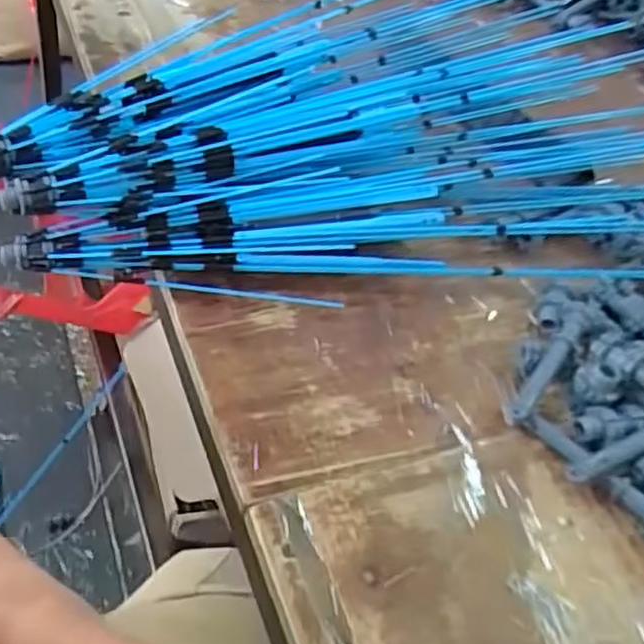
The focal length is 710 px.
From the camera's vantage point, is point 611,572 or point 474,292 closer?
point 611,572

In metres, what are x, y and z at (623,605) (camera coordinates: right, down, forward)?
(0.143, 0.136, 0.434)

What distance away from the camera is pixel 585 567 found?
1.444 feet

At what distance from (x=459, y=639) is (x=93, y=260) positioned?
289 millimetres

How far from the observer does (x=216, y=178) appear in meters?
0.47

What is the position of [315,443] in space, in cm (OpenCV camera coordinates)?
(-0.9, 6.7, 44.2)

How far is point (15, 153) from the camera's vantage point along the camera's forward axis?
17.25 inches

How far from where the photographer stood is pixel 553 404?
0.51 meters

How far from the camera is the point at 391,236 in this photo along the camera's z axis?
530mm

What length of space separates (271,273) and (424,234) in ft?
0.37

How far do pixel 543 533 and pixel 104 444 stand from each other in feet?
3.10

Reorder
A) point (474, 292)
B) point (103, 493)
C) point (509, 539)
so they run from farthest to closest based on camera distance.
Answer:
point (103, 493)
point (474, 292)
point (509, 539)

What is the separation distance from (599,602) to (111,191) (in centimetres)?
34.8

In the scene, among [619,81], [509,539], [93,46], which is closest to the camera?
[509,539]

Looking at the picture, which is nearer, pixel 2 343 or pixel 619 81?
pixel 619 81

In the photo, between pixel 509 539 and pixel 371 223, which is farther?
pixel 371 223

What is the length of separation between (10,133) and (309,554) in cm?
31.8

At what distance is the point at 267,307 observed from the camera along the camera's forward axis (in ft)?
1.61

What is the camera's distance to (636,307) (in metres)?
0.53

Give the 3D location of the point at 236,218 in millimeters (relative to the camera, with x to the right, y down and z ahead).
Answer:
(-60, -72, 481)

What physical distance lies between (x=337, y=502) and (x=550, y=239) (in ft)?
0.97

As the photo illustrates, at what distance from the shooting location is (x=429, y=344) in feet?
1.67

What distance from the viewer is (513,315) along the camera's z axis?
21.39 inches
